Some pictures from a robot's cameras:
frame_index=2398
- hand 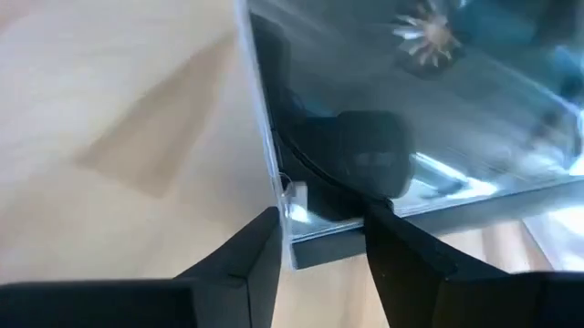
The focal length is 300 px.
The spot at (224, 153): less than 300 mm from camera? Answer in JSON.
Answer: {"value": true}
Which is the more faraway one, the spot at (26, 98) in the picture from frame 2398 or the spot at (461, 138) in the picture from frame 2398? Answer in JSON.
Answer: {"value": "spot at (461, 138) in the picture from frame 2398"}
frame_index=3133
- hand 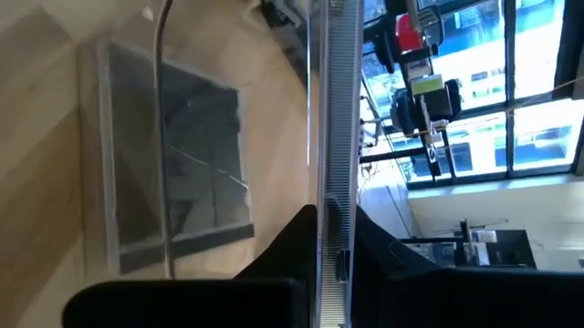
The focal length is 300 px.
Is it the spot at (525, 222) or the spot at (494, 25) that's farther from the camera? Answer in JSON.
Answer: {"value": "spot at (525, 222)"}
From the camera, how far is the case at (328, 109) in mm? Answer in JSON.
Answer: {"value_mm": 69}
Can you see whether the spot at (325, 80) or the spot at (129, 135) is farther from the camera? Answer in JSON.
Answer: {"value": "spot at (129, 135)"}
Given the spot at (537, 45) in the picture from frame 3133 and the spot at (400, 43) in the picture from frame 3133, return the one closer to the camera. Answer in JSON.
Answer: {"value": "spot at (400, 43) in the picture from frame 3133"}
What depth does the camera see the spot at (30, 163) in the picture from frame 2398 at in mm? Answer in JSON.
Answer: {"value_mm": 99}
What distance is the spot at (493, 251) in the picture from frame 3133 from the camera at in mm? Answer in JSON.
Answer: {"value_mm": 2882}
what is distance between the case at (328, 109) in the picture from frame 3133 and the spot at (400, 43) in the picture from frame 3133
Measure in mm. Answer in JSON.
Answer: {"value_mm": 2245}
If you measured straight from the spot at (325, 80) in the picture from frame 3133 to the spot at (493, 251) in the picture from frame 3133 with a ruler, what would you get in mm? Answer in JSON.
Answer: {"value_mm": 3519}
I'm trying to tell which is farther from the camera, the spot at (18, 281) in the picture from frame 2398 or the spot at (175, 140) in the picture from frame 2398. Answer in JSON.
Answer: {"value": "spot at (175, 140) in the picture from frame 2398"}
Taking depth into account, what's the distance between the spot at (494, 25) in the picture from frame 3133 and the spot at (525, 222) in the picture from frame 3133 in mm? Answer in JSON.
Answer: {"value_mm": 2916}
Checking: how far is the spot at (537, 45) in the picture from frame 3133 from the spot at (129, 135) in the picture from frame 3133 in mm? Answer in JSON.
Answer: {"value_mm": 4116}
